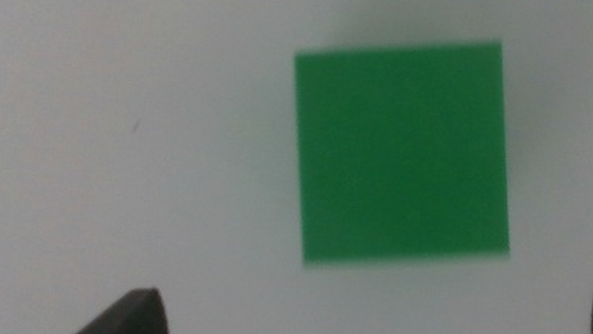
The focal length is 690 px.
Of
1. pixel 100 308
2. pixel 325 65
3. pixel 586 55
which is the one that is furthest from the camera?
pixel 100 308

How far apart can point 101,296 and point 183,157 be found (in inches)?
1.97

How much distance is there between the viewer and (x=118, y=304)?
0.115 m

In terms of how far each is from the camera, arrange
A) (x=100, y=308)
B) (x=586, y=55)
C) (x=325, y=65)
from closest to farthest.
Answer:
(x=325, y=65) → (x=586, y=55) → (x=100, y=308)

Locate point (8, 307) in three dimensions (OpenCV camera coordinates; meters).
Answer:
(-0.088, 0.043, 0.227)

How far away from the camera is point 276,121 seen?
0.707 ft

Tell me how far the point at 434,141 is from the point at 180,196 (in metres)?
0.093

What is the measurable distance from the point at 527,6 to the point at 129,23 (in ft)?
0.399

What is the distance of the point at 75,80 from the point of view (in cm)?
22.2

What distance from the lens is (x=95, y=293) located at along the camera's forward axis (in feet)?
0.733

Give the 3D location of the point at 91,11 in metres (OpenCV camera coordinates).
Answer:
(-0.062, -0.048, 0.220)

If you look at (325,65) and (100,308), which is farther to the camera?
(100,308)

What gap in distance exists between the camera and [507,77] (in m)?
0.206

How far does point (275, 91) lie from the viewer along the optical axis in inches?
8.47

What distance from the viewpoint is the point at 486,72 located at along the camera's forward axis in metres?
0.176

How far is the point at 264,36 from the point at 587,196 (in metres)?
0.111

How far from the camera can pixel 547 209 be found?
0.677ft

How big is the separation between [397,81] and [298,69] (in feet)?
0.076

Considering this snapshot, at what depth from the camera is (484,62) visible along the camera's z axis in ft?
0.580

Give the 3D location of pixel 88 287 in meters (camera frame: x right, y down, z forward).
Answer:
(-0.064, 0.037, 0.224)

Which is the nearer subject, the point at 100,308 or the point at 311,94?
the point at 311,94

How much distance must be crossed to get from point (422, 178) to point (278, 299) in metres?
0.080

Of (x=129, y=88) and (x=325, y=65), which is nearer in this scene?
(x=325, y=65)
